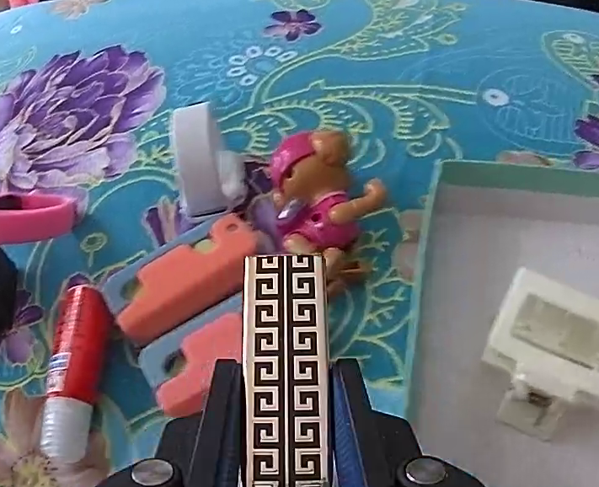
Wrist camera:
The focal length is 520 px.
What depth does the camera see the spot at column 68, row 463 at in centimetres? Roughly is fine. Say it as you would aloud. Eighteen centimetres
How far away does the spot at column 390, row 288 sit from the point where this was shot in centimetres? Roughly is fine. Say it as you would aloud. Twenty-two centimetres
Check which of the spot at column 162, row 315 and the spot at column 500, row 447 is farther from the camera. The spot at column 162, row 315
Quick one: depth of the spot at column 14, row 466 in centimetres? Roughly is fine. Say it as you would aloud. Eighteen centimetres
